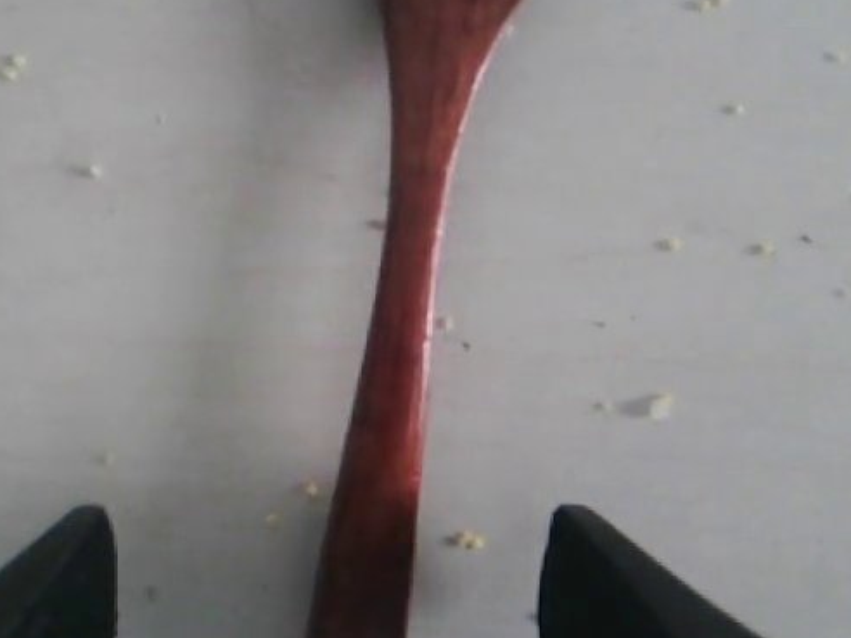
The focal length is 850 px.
### Based on this wrist cam shot, is the wooden spoon left of where the TCP is now?
Options: No | Yes
No

### Would the gripper still be short of the wooden spoon after advancing 4 centimetres in the direction it points?
Options: No | Yes
No

